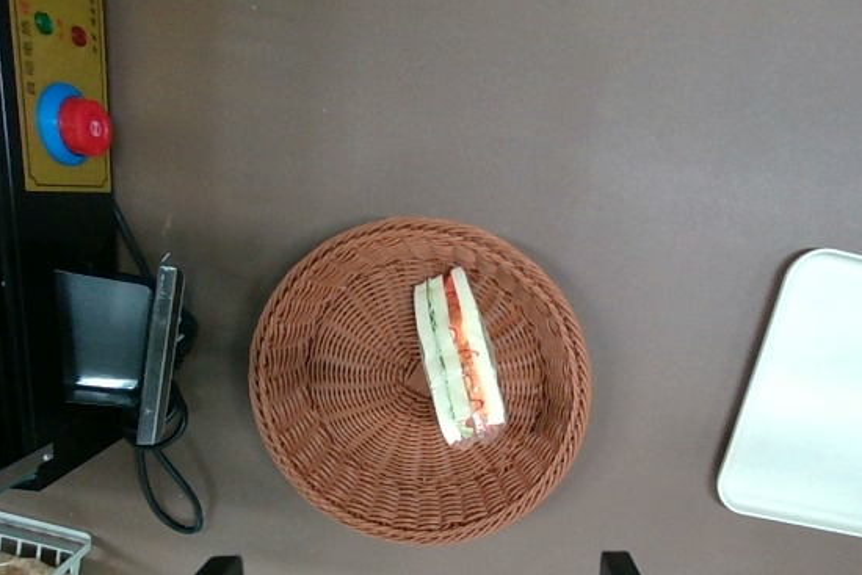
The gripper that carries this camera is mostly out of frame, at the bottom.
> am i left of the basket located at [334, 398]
No.
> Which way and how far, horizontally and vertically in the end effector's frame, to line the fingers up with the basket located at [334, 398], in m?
0.143 m left, then 0.053 m down.
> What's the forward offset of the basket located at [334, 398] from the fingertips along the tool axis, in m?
~0.404 m.
